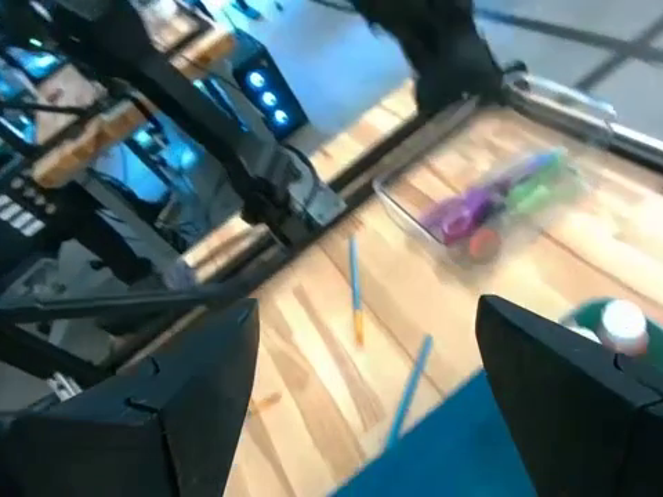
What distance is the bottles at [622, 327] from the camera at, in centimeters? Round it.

34 centimeters.

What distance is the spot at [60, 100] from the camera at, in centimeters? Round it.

167 centimeters.

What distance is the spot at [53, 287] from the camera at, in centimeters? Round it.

209 centimeters.

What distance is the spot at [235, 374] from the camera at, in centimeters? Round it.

9 centimeters.

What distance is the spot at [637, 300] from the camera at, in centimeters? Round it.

44 centimeters.

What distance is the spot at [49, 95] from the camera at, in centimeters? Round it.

177 centimeters.

